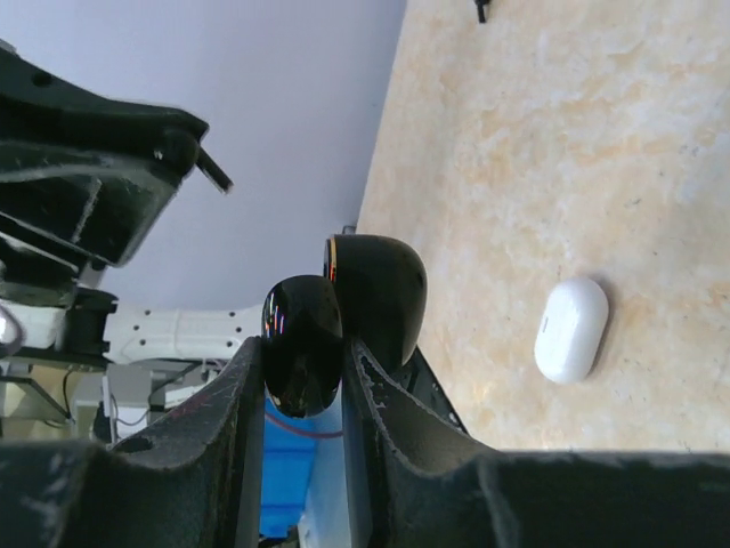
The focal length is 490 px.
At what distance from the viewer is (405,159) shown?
64.3 cm

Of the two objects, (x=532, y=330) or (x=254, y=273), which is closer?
(x=532, y=330)

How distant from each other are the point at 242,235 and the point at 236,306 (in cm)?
14.1

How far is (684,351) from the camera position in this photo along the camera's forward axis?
257mm

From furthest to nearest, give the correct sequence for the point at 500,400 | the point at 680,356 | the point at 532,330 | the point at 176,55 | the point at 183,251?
the point at 183,251, the point at 176,55, the point at 500,400, the point at 532,330, the point at 680,356

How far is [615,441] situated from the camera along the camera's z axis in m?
0.291

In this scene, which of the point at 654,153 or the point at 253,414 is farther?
the point at 654,153

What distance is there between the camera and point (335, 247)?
0.139 metres

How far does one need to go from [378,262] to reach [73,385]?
0.945 meters

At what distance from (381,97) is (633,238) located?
0.583 m

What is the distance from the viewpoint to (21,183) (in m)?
0.185

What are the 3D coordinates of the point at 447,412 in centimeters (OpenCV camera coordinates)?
(7.7, 13.1, 47.4)

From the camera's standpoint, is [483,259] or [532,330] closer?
[532,330]

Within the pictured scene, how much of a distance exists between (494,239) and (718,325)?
20.2 cm

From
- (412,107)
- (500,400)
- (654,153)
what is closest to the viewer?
(654,153)

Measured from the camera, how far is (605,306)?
0.973ft

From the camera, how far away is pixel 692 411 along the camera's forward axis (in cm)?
25.0

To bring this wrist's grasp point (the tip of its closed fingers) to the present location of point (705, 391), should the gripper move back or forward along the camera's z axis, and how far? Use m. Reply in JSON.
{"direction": "forward", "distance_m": 0.098}

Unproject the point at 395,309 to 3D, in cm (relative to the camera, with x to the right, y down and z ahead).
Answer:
(0.8, 1.0, 13.9)

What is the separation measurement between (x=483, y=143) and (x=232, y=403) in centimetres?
41.9

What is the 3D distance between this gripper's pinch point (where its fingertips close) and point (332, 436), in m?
0.701

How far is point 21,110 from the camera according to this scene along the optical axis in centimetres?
18.2

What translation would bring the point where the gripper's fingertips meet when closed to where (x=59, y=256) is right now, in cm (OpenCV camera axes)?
(-12.0, -2.9, 6.2)

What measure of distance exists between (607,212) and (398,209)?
1.166 ft

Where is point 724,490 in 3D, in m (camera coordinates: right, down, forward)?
(0.024, 0.014, 0.035)

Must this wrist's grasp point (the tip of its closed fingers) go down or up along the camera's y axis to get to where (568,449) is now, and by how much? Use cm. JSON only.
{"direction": "down", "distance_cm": 9.0}

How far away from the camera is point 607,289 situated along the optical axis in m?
0.307
